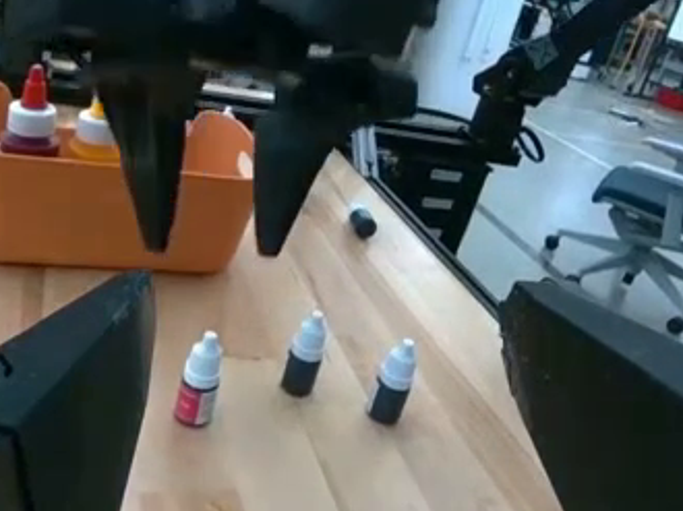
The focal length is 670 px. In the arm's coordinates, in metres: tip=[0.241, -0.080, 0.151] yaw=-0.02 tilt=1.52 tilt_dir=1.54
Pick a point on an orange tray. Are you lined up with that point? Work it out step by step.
Orange tray: pixel (100, 207)
Going straight down, the gripper lands: below the image
Offset right in the image ≈ -0.091 m
Offset up in the image ≈ 0.289 m
Image right, in the arm's axes = (cos(yaw), sin(yaw)) = (cos(-0.02), sin(-0.02)) = (1.000, -0.020)
Image up, in the arm's axes = (-sin(yaw), cos(yaw)) = (0.020, 1.000)
Move = offset right × image right + offset up × image up = -0.091 × (1.000, -0.020) + 0.289 × (0.020, 1.000) = (-0.085, 0.291) m
Target = tip + move = (0.241, -0.080) + (-0.085, 0.291) = (0.156, 0.211) m
Length of the move = √((-0.085)² + 0.291²) = 0.303 m
Lined up (within 0.02 m)? 0.303 ≥ 0.02, so no
